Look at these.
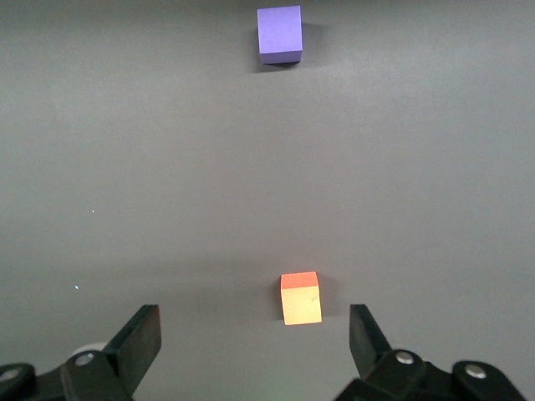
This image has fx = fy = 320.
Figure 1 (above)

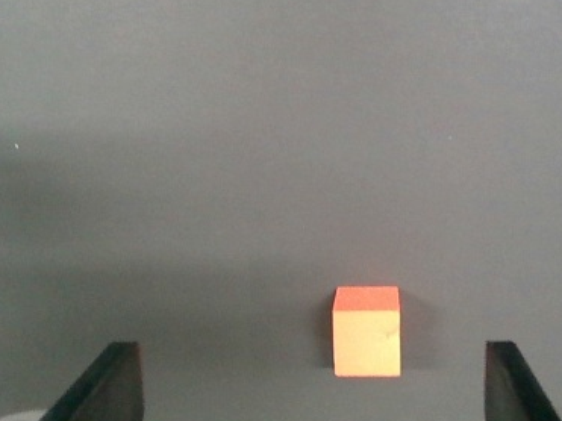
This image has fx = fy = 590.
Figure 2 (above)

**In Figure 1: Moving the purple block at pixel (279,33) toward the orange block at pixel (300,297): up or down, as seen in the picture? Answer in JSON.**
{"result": "down"}

